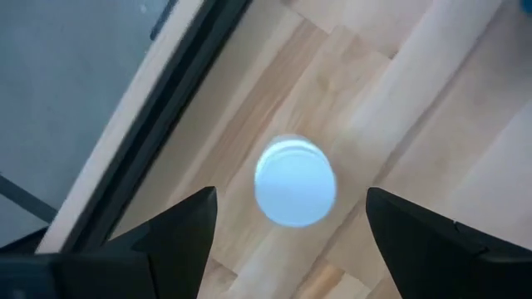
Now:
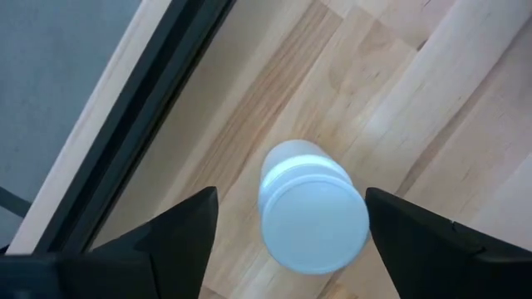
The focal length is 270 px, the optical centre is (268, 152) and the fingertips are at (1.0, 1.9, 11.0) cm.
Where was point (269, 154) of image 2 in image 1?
[266, 147]
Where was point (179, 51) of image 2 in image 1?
[193, 65]
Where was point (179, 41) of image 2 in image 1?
[193, 57]
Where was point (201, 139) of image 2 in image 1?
[208, 138]
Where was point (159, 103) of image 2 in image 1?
[175, 107]
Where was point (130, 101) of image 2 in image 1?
[153, 105]
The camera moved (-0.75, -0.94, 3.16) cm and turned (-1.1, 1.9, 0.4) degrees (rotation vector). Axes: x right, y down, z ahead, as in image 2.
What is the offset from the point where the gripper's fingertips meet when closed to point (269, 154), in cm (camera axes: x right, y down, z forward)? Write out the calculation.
Match in image 1: (266, 147)
Lens distortion: small, but the parallax is too slight for a reliable depth
Depth ~ 15.4 cm
Right of the camera = (x - centre x) * depth / focal length = (269 - 268) * 15.4 / 270 = 0.1 cm
Down from the camera = (y - centre y) * depth / focal length = (154 - 152) * 15.4 / 270 = 0.1 cm
From the fingertips = (right, down, depth) - fingertips = (0.1, 0.1, 15.4) - (1.0, 1.9, 11.0) = (-0.9, -1.8, 4.4) cm
Would the fingertips close on that exact spot? no
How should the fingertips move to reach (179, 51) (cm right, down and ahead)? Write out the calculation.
Match in image 1: (193, 65)
Lens distortion: small
Without the rotation = (193, 65) rotated by (1.1, -1.9, -0.4) degrees = (182, 59)
Shift in y = 59 - 51 = 8 px, too small to triangulate
Depth ~ 13.9 cm
Right of the camera = (x - centre x) * depth / focal length = (179 - 268) * 13.9 / 270 = -4.6 cm
Down from the camera = (y - centre y) * depth / focal length = (51 - 152) * 13.9 / 270 = -5.2 cm
From the fingertips = (right, down, depth) - fingertips = (-4.6, -5.2, 13.9) - (1.0, 1.9, 11.0) = (-5.6, -7.1, 2.9) cm
Would the fingertips close on that exact spot? no
